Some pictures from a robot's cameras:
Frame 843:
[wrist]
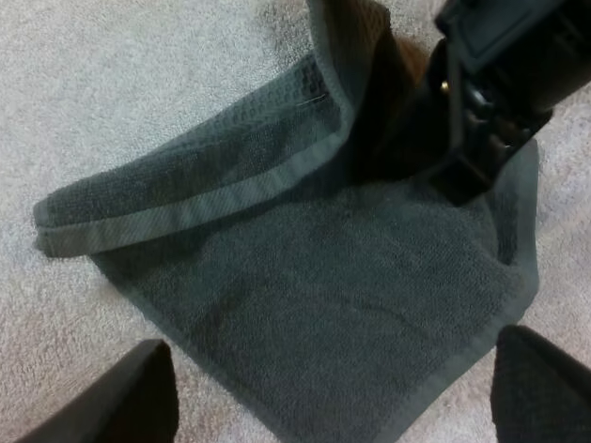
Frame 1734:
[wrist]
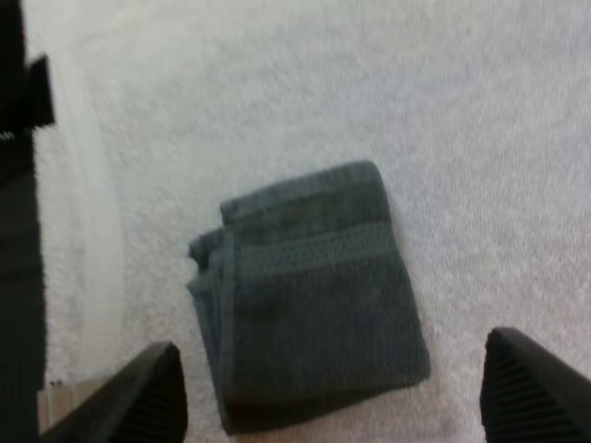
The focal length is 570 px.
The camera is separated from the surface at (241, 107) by 0.47 m.
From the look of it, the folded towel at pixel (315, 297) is 0.39 m from the camera.
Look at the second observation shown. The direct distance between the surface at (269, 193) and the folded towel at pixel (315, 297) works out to 0.09 m.
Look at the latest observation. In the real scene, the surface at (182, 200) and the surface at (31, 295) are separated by 0.14 m, point to point.
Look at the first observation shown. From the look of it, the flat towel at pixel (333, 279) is 0.34 m from the camera.
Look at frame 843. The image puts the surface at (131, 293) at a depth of 0.33 m.
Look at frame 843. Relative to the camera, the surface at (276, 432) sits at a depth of 0.32 m.
